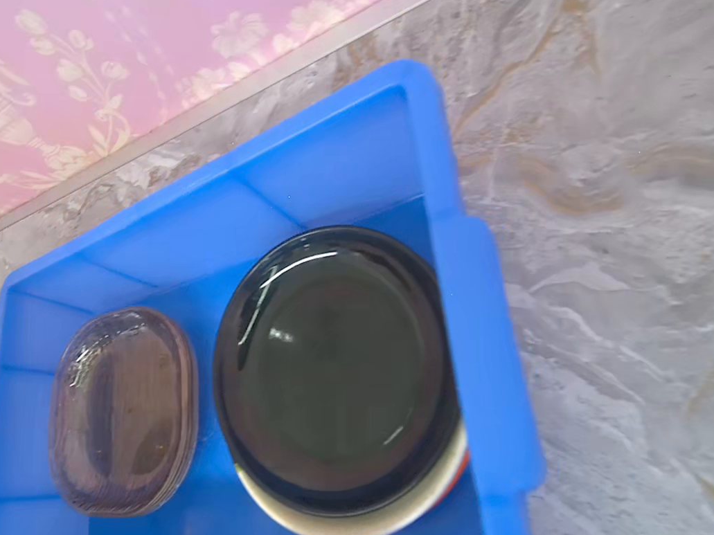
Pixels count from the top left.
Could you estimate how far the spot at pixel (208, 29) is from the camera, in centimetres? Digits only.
38.3

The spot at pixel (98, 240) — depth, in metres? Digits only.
0.288

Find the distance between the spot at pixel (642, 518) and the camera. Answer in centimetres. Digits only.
22.7

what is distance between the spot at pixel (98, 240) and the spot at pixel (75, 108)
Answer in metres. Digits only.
0.232

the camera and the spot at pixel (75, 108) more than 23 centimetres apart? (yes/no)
yes

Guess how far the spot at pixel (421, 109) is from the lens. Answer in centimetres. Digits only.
21.0

